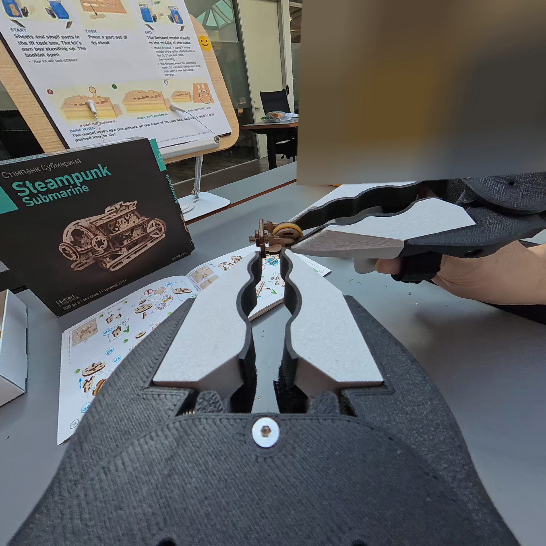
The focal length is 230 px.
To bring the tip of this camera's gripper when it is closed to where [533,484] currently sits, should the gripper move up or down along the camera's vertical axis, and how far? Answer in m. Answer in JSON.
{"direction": "down", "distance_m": 0.136}

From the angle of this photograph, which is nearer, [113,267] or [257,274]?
[257,274]

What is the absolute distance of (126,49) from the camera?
0.377 metres

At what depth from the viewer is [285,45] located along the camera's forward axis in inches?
170.06

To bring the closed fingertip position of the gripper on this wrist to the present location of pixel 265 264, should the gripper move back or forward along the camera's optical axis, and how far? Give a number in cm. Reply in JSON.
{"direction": "forward", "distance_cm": 18.2}

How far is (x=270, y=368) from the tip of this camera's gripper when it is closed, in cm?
11.4

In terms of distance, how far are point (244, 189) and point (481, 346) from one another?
59.6 cm

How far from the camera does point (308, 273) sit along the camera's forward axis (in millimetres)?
110

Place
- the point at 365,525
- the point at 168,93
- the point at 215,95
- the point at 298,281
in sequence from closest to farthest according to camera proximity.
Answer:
the point at 365,525
the point at 298,281
the point at 168,93
the point at 215,95

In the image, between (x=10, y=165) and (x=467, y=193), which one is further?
(x=10, y=165)

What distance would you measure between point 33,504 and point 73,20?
0.575m

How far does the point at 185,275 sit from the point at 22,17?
41.1 centimetres

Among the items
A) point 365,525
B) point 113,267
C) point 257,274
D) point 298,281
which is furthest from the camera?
point 113,267

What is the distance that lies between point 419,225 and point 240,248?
0.943 feet

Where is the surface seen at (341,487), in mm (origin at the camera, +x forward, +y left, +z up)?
(43, -13, -40)

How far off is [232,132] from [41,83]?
0.976 ft

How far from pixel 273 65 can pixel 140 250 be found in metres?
5.737

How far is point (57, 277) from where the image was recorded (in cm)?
27.7

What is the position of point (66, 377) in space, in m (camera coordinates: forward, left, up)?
(0.221, 0.200, -0.101)

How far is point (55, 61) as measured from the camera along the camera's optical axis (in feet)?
1.095

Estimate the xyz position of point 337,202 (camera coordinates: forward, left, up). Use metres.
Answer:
(0.154, -0.044, 0.047)

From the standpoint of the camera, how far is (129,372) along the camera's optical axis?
67 mm

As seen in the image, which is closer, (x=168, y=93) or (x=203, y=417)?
(x=203, y=417)

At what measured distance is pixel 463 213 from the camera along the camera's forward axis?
0.433 ft

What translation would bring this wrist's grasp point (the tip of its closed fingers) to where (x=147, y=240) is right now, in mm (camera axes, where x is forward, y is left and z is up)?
(177, 180, 33)

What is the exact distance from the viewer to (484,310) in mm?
231

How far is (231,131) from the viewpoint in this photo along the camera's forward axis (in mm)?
486
